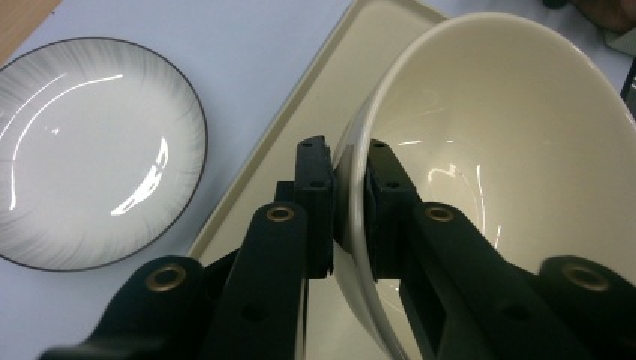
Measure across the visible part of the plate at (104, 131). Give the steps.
True size ≈ 17.6 cm
Edge pixels: (103, 39), (103, 264)
Size in pixels = 264 - 39 = 225 px
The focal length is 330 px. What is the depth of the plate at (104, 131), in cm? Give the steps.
Distance = focal length * true size / size in pixels = 330 * 17.6 / 225 = 25.8 cm
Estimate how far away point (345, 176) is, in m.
0.093
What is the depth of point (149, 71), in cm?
26.7
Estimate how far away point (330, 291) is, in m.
0.257
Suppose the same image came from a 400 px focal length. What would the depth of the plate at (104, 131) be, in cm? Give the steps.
Distance = focal length * true size / size in pixels = 400 * 17.6 / 225 = 31.3 cm
